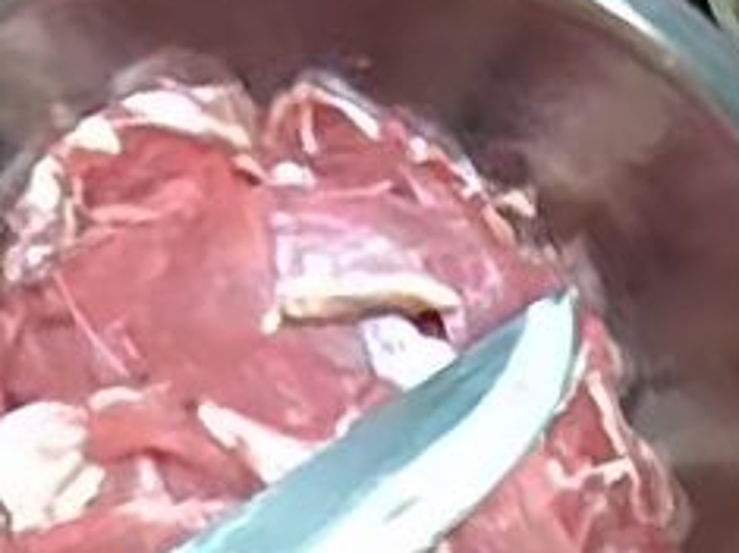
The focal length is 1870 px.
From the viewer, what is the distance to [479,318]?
0.621 metres

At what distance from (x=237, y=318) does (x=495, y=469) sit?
0.096 meters

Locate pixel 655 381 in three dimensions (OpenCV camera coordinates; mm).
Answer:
(108, 40, 701)

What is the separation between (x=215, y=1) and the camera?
0.754m

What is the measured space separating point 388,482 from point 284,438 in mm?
36

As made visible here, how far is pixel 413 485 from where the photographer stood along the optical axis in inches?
23.37

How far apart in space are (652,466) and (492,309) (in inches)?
3.88

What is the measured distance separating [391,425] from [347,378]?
22 mm

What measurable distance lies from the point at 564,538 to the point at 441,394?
0.063m

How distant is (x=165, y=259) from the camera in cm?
62.0

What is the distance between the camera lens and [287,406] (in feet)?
1.942

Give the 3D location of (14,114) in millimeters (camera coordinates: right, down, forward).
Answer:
(-138, -63, 766)

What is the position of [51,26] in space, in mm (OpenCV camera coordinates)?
(-120, -95, 743)

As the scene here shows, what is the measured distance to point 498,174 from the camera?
2.420 ft

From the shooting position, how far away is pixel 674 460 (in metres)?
0.696

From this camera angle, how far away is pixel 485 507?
0.600 metres

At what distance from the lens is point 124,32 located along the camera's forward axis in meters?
0.757

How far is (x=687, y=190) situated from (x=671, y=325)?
76 mm
